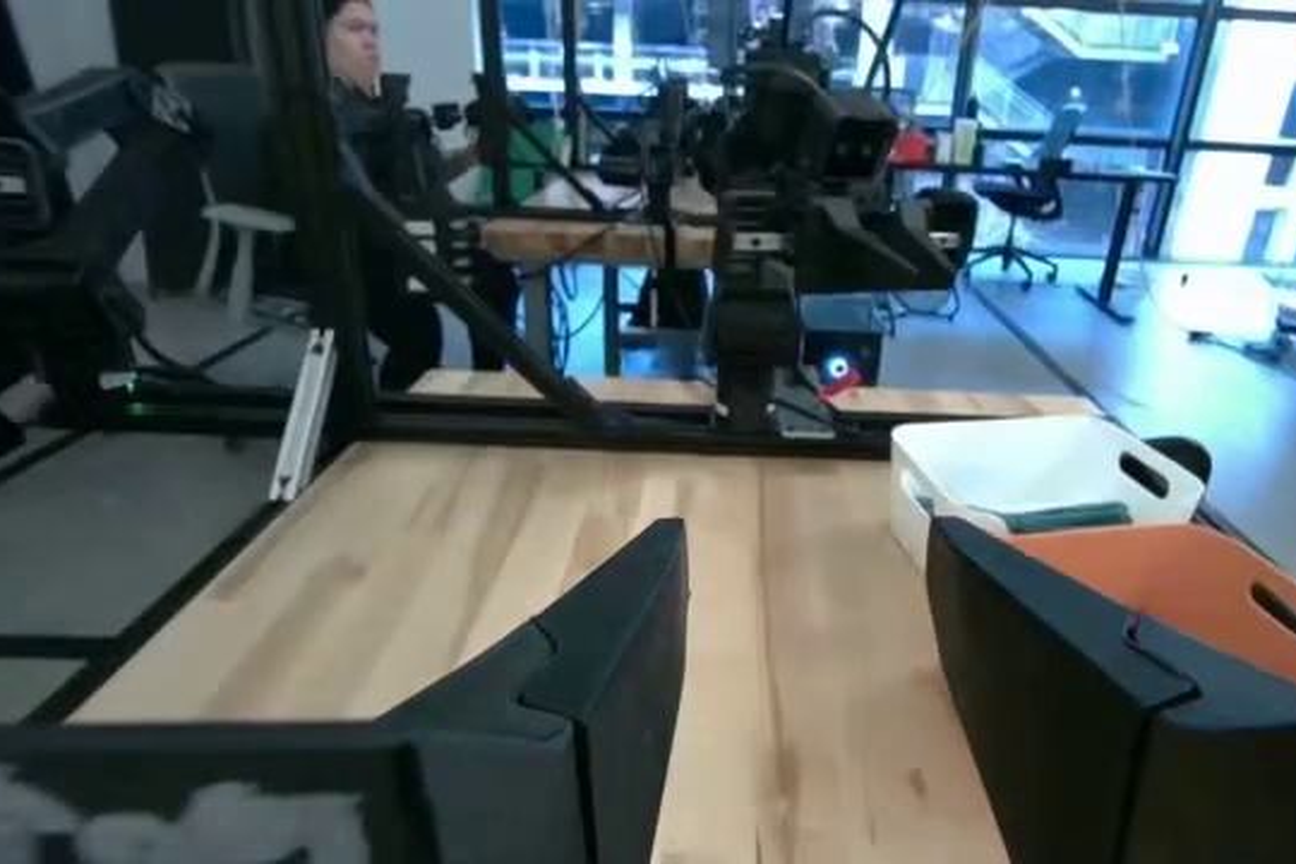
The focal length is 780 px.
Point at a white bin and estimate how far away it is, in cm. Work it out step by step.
Location: (1035, 464)
Opposite edges: (895, 501), (1157, 453)
Span in pixels = sqrt((1157 - 895)^2 + (501 - 453)^2) = 266 px
True span: about 20.9 cm
Depth = focal length * true span / span in pixels = 780 * 20.9 / 266 = 61.3 cm
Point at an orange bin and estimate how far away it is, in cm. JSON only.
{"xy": [1174, 572], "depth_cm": 49.5}
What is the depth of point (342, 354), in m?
0.676
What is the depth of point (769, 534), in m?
0.610
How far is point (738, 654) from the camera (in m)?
0.479
